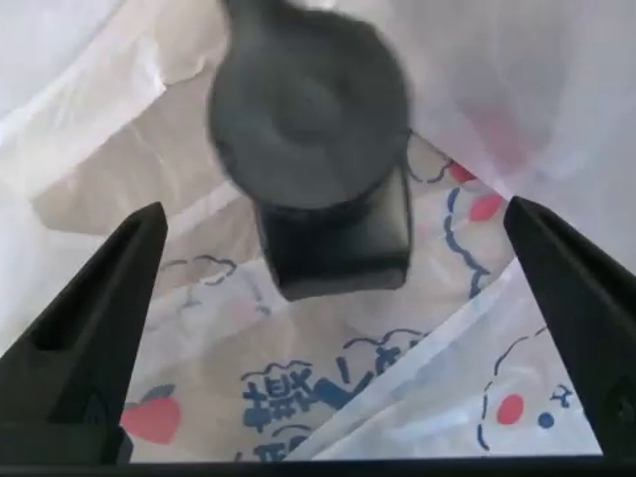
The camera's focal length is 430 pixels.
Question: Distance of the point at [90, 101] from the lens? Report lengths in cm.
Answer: 17.6 cm

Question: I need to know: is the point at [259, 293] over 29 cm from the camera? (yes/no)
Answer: no

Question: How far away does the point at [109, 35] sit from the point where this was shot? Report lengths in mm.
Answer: 178 mm

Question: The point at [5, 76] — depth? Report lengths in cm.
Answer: 17.9 cm

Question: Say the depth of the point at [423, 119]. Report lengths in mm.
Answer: 167 mm

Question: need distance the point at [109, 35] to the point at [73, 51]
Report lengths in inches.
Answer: 0.7 in

